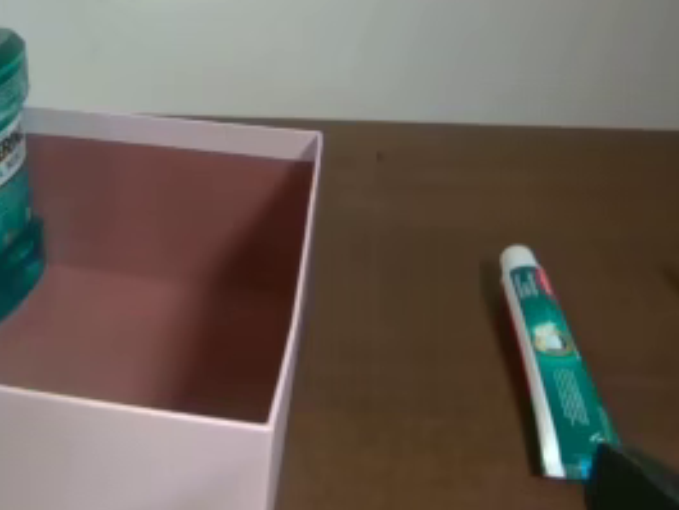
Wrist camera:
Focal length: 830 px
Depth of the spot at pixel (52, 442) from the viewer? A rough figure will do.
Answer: Close to 23 centimetres.
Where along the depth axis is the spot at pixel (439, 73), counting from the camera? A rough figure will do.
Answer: Roughly 63 centimetres.
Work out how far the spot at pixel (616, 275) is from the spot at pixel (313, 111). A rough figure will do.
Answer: Approximately 25 centimetres.
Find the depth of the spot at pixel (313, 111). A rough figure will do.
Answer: The depth is 63 centimetres.
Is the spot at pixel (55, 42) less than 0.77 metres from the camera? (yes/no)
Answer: yes
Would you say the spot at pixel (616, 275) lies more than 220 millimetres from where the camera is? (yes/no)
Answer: yes
